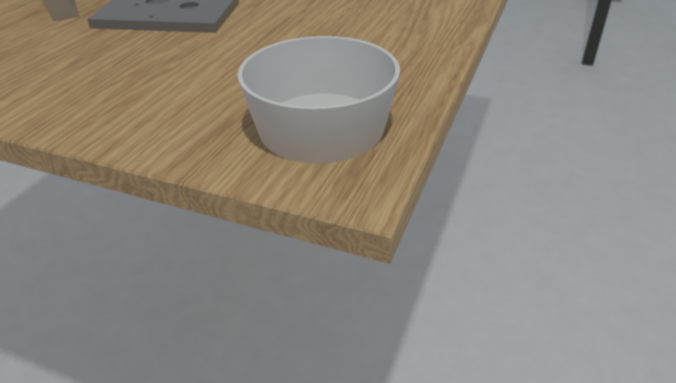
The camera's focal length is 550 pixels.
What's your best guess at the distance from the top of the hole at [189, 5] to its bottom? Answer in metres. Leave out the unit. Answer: 0.006
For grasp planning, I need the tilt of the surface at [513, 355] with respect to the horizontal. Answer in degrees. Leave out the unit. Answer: 0
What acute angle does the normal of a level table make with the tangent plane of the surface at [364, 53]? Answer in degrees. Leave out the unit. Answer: 9
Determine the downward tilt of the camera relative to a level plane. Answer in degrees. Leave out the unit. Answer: 38
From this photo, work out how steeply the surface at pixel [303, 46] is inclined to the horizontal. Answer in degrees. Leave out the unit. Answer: 81
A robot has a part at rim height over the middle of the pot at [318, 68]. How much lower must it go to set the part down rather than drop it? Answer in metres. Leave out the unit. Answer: 0.054
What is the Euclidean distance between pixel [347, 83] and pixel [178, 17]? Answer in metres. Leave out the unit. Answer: 0.293
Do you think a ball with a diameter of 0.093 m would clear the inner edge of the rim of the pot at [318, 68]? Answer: Yep.
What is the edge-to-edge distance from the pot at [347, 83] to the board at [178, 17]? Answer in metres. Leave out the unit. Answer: 0.204
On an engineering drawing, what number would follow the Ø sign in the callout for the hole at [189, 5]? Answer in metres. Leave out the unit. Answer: 0.026
